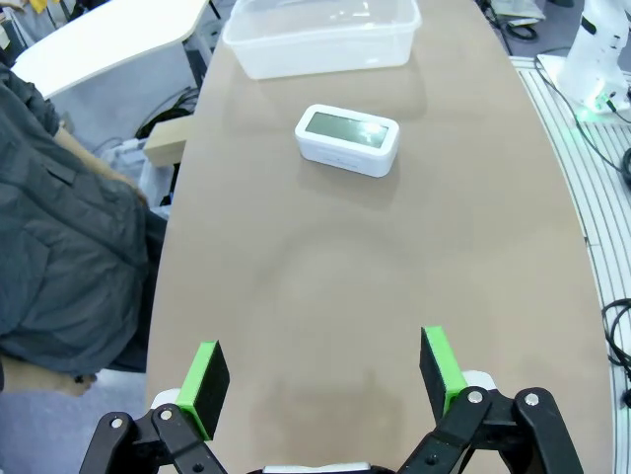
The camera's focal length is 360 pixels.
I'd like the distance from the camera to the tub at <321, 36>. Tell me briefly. The depth of the tub at <321, 36> is 492 millimetres.
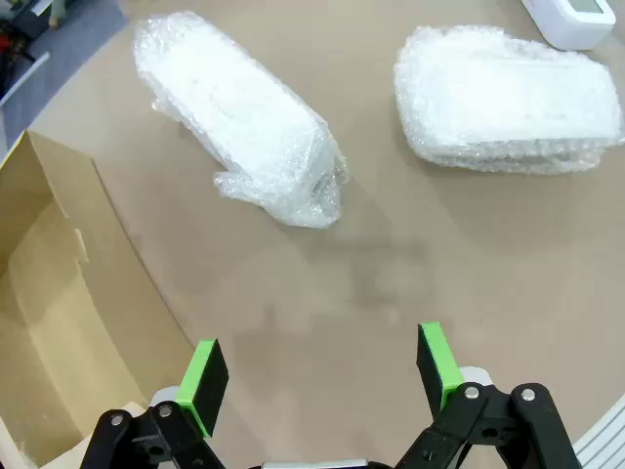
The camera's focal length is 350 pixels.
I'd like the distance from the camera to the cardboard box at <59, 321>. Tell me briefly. The depth of the cardboard box at <59, 321> is 280 millimetres.
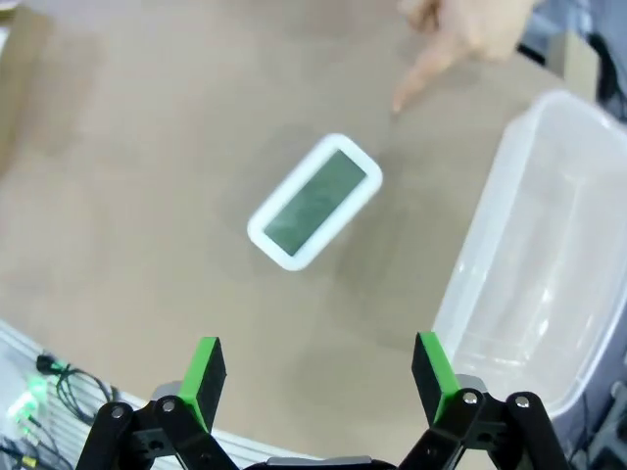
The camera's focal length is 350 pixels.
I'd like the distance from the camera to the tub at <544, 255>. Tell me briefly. The depth of the tub at <544, 255> is 385 millimetres.
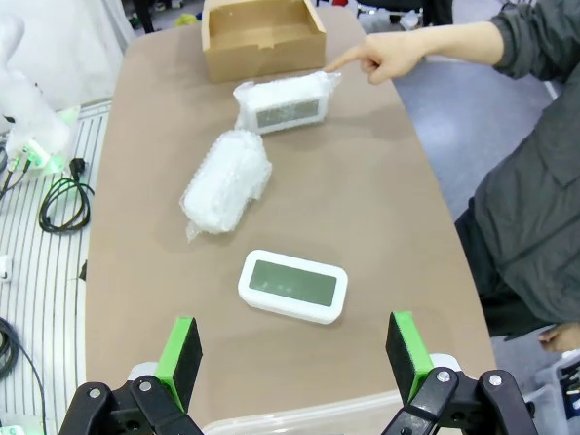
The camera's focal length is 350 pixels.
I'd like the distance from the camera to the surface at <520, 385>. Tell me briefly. The depth of the surface at <520, 385> is 1203 millimetres.
